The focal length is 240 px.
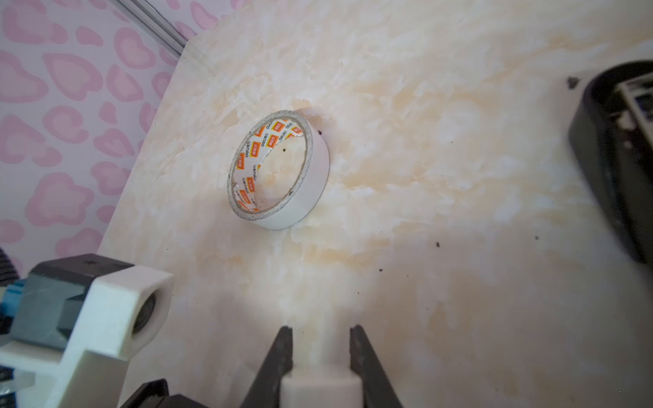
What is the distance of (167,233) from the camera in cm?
28.2

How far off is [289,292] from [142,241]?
26.1cm

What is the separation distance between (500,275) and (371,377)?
0.272 feet

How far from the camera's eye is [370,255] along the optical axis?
147 mm

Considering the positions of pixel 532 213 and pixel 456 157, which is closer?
pixel 532 213

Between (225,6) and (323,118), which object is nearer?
(323,118)

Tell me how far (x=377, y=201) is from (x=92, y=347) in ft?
0.496

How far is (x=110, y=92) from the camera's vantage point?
0.457 m

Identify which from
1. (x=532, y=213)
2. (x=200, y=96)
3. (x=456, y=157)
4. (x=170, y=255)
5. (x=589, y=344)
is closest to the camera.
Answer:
(x=589, y=344)

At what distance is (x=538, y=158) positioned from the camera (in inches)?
4.70

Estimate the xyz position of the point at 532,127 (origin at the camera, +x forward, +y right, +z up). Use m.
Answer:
(0.125, 0.105, 0.037)

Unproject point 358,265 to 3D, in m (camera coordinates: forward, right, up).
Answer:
(0.149, 0.019, -0.036)

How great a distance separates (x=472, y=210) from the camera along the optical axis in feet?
0.416

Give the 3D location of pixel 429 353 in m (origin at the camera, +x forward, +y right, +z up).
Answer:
(0.117, 0.050, -0.068)

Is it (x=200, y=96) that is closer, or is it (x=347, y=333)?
(x=347, y=333)

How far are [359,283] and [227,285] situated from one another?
121 mm

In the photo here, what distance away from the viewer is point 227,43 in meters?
0.371

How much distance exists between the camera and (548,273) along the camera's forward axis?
0.105 meters

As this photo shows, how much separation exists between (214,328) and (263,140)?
0.157 m

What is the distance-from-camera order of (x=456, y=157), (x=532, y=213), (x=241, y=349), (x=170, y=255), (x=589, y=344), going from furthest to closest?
(x=170, y=255), (x=241, y=349), (x=456, y=157), (x=532, y=213), (x=589, y=344)

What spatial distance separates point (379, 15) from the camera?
21.0 centimetres

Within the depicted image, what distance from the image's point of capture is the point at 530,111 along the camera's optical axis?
0.418 ft

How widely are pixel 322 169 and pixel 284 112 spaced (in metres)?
0.060
